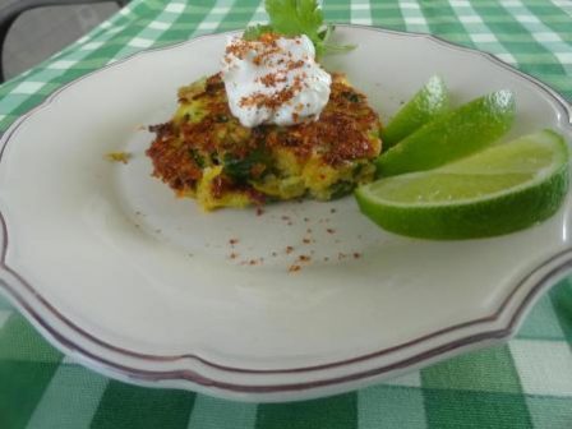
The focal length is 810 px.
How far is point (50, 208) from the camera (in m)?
0.262
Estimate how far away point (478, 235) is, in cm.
23.8
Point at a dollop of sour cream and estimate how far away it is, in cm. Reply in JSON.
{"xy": [273, 81], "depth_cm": 28.8}
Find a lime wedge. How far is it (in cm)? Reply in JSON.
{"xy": [451, 135], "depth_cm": 26.9}
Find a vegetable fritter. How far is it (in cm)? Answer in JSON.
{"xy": [264, 148], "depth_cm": 28.4}
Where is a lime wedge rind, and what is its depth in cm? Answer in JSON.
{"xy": [481, 207], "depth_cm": 23.3}
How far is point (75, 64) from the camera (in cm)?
38.0
